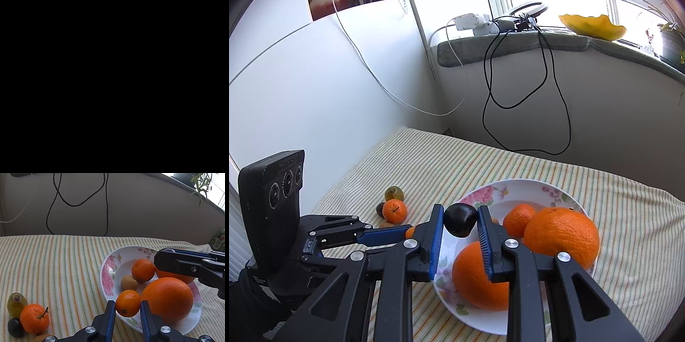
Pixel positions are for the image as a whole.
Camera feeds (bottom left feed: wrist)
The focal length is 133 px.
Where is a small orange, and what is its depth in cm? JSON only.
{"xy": [127, 303], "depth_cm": 11.4}
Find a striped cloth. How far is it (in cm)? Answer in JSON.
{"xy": [44, 264], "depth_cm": 19.5}
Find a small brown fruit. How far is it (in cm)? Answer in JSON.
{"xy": [129, 282], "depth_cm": 19.4}
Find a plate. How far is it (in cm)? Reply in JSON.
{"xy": [106, 273], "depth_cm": 19.2}
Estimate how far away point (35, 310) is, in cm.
11.8
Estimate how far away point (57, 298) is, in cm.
16.6
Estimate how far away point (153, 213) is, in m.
0.529
